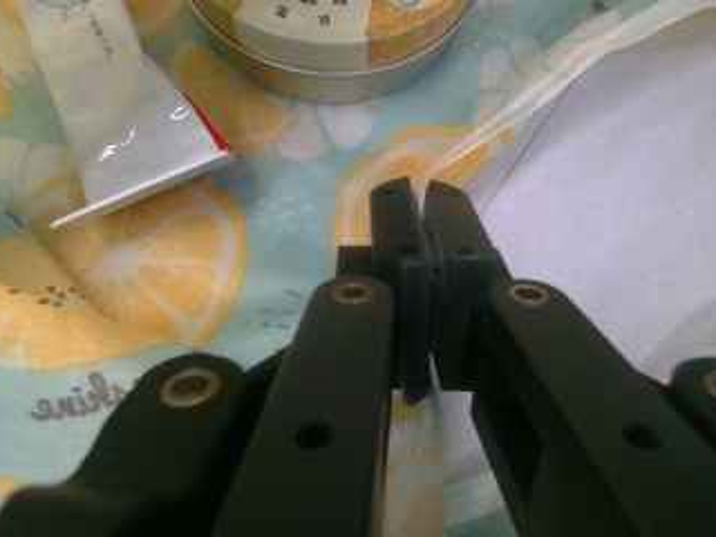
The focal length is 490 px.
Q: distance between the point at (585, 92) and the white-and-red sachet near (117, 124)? about 10.6 centimetres
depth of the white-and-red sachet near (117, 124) about 9.9 centimetres
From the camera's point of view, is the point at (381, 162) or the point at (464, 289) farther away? the point at (381, 162)
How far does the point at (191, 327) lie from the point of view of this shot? about 10.3 centimetres
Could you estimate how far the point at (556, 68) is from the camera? about 11.6 centimetres
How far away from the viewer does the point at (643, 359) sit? about 10.8 centimetres
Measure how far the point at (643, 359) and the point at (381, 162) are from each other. about 7.5 centimetres
